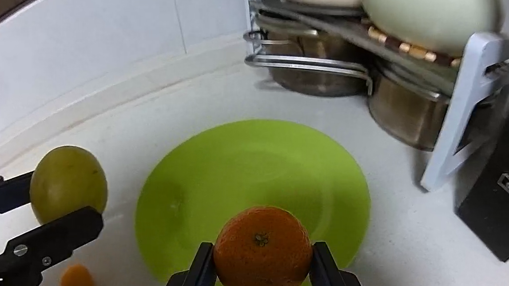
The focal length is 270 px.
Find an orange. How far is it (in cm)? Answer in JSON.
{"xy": [262, 255], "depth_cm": 9.9}
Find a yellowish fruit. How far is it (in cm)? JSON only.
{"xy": [67, 181], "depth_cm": 10.9}
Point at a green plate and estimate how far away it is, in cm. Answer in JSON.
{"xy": [232, 167], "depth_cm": 29.1}
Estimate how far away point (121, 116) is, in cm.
40.7
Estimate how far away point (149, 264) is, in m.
0.202
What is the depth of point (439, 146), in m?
0.198
